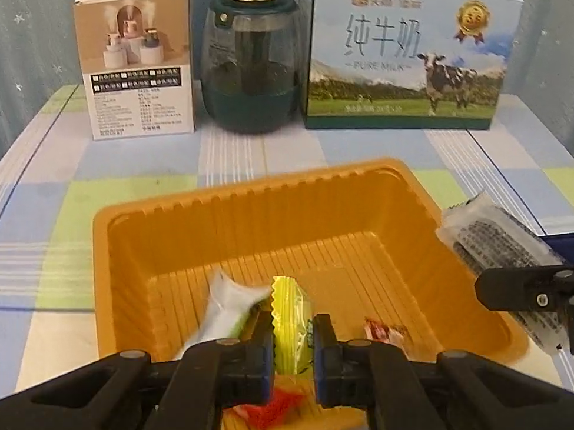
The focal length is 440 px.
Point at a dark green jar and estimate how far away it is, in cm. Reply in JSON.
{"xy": [250, 36], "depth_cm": 45.8}
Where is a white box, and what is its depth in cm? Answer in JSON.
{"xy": [132, 25], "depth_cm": 43.3}
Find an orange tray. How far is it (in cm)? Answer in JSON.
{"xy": [352, 232], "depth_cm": 41.1}
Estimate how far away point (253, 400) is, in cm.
9.3
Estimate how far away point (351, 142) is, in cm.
54.2
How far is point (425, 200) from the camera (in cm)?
35.8
